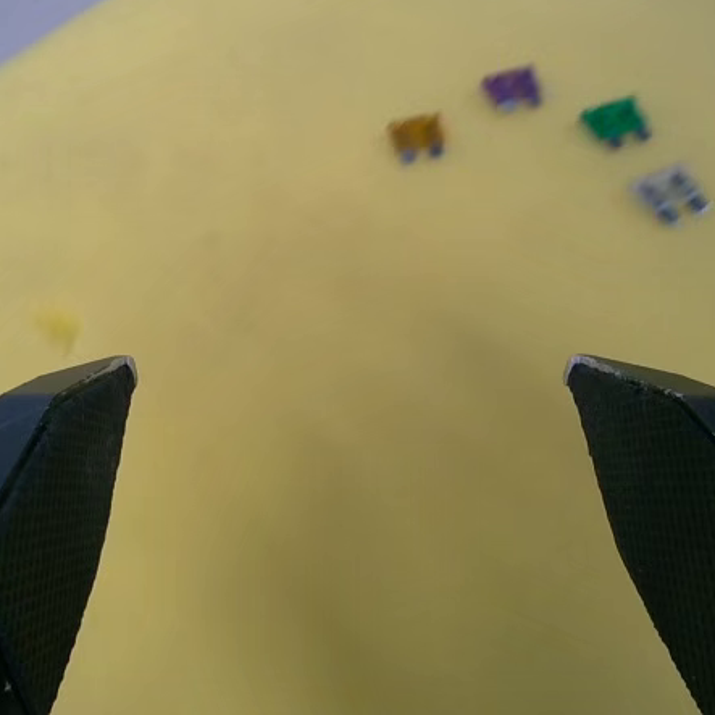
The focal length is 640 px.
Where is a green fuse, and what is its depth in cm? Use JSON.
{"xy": [618, 118], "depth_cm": 20.9}
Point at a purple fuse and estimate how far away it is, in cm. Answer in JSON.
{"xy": [514, 86], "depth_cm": 22.7}
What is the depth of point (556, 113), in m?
0.217
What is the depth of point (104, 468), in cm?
8.7
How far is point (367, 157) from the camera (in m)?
0.223
